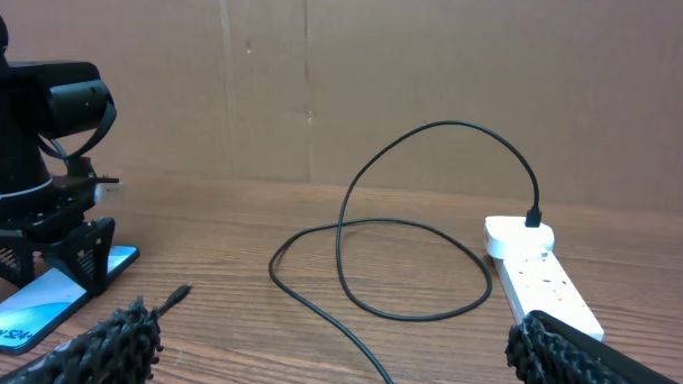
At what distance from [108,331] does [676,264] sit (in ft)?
1.904

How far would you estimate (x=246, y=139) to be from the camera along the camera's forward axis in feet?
2.157

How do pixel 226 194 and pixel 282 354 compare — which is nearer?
pixel 282 354

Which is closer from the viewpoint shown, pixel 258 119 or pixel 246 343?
pixel 246 343

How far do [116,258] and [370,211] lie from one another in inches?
13.29

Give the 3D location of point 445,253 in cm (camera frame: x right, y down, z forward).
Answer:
(13.0, 7.6, 45.3)

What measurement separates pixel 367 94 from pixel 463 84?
5.84 inches

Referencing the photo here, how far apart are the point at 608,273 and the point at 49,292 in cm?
61.2

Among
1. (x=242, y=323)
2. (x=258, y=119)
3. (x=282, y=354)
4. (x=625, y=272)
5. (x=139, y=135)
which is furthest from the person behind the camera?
(x=139, y=135)

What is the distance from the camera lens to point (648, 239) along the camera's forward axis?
483 mm

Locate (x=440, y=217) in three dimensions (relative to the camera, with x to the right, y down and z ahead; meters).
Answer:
(0.147, 0.037, 0.537)

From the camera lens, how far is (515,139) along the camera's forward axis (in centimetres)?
57.1

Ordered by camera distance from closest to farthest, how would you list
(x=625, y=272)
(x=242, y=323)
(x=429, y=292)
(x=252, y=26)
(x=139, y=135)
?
(x=242, y=323) → (x=429, y=292) → (x=625, y=272) → (x=252, y=26) → (x=139, y=135)

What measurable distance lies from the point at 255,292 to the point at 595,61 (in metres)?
0.553

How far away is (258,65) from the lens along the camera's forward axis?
1.994ft

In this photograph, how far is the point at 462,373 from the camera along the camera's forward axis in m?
0.296

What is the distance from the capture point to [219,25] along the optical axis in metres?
0.596

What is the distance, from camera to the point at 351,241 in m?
0.479

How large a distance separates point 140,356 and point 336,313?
11.33 inches

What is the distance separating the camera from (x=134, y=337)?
0.083m

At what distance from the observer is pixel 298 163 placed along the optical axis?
0.654 meters

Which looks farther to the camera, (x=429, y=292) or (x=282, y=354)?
(x=429, y=292)

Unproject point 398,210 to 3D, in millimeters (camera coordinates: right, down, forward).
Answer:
(87, 28, 560)
